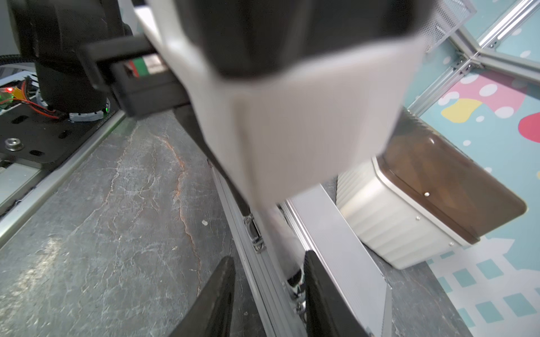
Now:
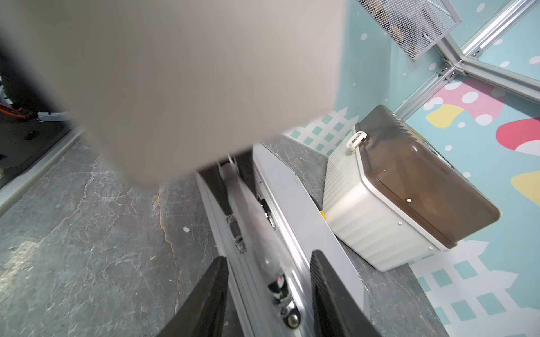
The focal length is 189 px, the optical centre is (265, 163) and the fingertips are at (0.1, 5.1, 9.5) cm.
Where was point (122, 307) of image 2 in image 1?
[149, 293]
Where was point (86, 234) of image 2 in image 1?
[114, 224]
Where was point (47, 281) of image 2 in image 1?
[81, 266]
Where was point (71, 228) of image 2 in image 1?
[101, 219]
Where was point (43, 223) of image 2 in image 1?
[76, 214]
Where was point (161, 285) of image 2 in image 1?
[183, 274]
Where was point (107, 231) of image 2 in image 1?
[133, 222]
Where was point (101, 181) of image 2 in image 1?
[126, 177]
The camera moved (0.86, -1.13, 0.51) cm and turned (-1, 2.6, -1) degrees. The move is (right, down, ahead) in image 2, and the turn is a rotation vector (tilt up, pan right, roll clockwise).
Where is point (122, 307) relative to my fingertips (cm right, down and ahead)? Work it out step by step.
Same point in image 1: (149, 293)
Lens distortion: small
Corrected for the turn = (149, 293) rotated by (1, -2.6, 1) degrees = (136, 290)
Parallax in y = 290 - 307 = -17 px
Pixels from centre = 290 - 163 = 127 px
Depth = (focal length * move down - pixels from centre * move ahead) / parallax = (189 * (-1.13) - 127 * 0.51) / (-17) = (-213.57 - 64.77) / (-17) = -278.34 / (-17) = 16.4 cm
Right of the camera ~ -12.4 cm
Down from the camera ~ 11.7 cm
Offset = (right, down, depth) - fingertips = (-12.4, 11.7, 16.4) - (0.1, 5.1, 9.5) = (-12.5, 6.6, 6.9) cm
Between the fingers? no
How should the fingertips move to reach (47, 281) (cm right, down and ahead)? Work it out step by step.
Same point in image 1: (81, 266)
Lens distortion: small
Corrected for the turn = (81, 266) rotated by (1, -2.6, 1) degrees = (64, 263)
Parallax in y = 263 - 281 = -18 px
Pixels from centre = 263 - 163 = 100 px
Depth = (focal length * move down - pixels from centre * move ahead) / parallax = (189 * (-1.13) - 100 * 0.51) / (-18) = (-213.57 - 51) / (-18) = -264.57 / (-18) = 14.7 cm
Right of the camera ~ -17.0 cm
Down from the camera ~ 8.6 cm
Offset = (right, down, depth) - fingertips = (-17.0, 8.6, 14.7) - (0.1, 5.1, 9.5) = (-17.1, 3.5, 5.2) cm
Between the fingers? no
